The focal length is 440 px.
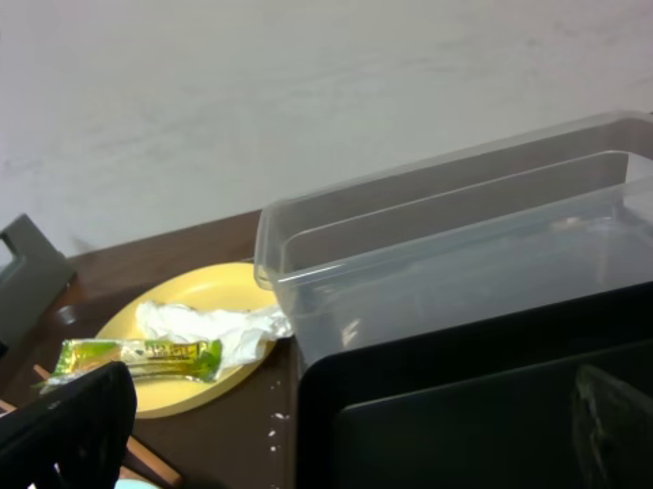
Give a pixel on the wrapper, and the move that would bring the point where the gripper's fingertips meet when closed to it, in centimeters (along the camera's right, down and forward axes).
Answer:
(139, 356), offset (-15.2, 5.5, 26.2)

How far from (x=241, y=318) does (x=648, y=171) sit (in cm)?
35.2

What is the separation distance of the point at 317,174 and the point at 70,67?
0.328 meters

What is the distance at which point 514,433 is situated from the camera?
25.0cm

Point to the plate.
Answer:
[176,394]

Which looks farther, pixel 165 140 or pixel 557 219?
pixel 165 140

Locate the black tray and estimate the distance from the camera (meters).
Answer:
(513, 409), 0.263 meters

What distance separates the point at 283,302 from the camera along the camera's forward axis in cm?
27.5

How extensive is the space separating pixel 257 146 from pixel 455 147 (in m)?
0.266

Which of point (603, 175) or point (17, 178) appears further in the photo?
point (17, 178)

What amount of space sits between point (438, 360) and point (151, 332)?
0.896 feet

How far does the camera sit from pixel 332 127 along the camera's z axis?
579 mm

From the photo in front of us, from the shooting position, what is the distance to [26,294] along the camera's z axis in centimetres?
52.2

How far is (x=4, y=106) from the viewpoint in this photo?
1.845 ft

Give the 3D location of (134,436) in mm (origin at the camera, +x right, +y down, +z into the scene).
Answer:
(-139, 140, 325)

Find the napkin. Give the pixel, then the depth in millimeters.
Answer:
(207, 323), 393 millimeters

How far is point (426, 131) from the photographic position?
58.3 centimetres

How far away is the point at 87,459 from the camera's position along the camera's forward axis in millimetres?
83

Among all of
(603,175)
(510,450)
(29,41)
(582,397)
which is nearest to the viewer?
(582,397)

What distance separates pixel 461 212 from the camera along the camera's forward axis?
1.273ft

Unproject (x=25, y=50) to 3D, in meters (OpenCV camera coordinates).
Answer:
(-0.357, -0.230, 0.534)

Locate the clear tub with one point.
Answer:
(486, 231)
